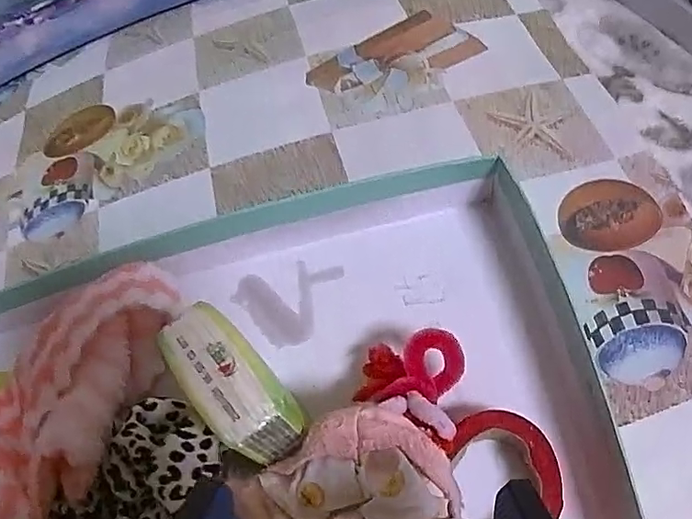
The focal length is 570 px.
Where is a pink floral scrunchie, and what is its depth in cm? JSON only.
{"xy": [377, 502], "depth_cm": 16.0}
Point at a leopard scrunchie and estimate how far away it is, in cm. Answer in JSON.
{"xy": [147, 465], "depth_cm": 18.1}
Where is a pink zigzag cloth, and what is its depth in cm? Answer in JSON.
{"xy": [46, 410], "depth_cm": 18.6}
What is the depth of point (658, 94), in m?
0.269
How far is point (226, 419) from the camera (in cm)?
15.9
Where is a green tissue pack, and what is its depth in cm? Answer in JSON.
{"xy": [230, 382], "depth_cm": 16.3}
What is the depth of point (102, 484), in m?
0.184
